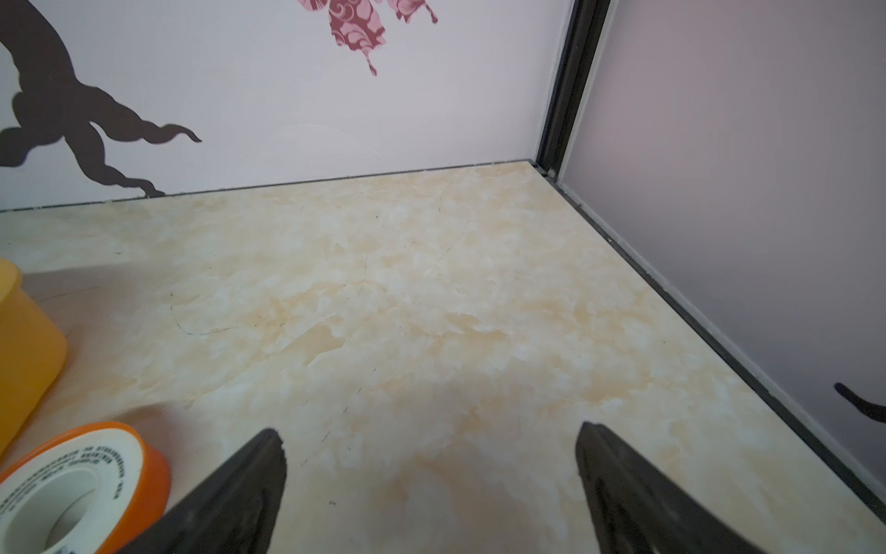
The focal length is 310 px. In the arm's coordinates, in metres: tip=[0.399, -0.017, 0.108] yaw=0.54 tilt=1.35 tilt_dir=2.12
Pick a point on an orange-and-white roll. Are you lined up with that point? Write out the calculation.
Orange-and-white roll: at (75, 493)
Where the gripper would land if it went straight down: (435, 536)
Offset right in the picture ~ -0.190 m
Offset up in the picture ~ 0.012 m
Picture right, in the arm's axes = (cos(yaw), sin(yaw)) = (cos(0.54), sin(0.54)) = (0.858, 0.514)
Picture up, in the arm's axes = (-sin(yaw), cos(yaw)) = (-0.514, 0.858)
Move = offset right * picture right + offset up * picture up = -0.190 * (0.858, 0.514) + 0.012 * (-0.514, 0.858) = (-0.169, -0.087) m
Target = tip + move = (0.399, -0.017) + (-0.169, -0.087) = (0.230, -0.104) m
Distance to move = sqrt((-0.169)**2 + (-0.087)**2) = 0.190 m
Lined up (within 0.02 m)? 0.190 >= 0.02, so no
